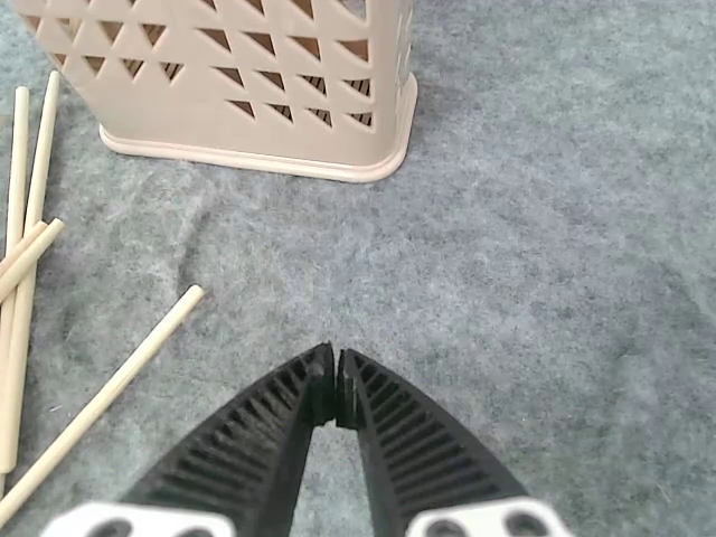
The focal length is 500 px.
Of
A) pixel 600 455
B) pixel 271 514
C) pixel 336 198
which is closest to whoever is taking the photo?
pixel 271 514

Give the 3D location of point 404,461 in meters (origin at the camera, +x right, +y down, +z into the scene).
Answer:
(0.006, 0.034, 0.091)

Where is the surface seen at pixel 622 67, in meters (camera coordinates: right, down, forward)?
(0.118, -0.095, 0.237)

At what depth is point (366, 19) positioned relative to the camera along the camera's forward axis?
15.4cm

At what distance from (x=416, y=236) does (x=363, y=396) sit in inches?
4.03

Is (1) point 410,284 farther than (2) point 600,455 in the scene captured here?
Yes

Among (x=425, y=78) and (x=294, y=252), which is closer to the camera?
(x=294, y=252)

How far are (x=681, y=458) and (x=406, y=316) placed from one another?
9.9 centimetres

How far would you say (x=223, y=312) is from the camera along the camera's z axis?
19.0cm

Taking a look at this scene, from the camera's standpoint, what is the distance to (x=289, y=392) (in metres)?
0.111

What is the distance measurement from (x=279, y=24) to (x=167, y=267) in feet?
0.331

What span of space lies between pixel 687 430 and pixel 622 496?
32mm

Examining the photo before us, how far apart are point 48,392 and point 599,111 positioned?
0.249 m

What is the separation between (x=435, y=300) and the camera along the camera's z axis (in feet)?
0.622

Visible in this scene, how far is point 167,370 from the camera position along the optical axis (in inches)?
7.14

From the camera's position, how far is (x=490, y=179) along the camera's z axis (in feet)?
0.695

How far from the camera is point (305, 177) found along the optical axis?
0.711 ft

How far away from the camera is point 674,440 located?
16.3 cm

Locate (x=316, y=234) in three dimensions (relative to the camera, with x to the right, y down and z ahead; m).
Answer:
(-0.022, -0.014, 0.204)

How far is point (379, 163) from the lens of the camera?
0.702 ft

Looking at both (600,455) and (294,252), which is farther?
(294,252)

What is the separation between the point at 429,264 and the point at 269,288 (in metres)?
0.063

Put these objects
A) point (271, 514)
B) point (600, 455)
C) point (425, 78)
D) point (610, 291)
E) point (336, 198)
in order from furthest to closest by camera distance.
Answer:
point (425, 78)
point (336, 198)
point (610, 291)
point (600, 455)
point (271, 514)
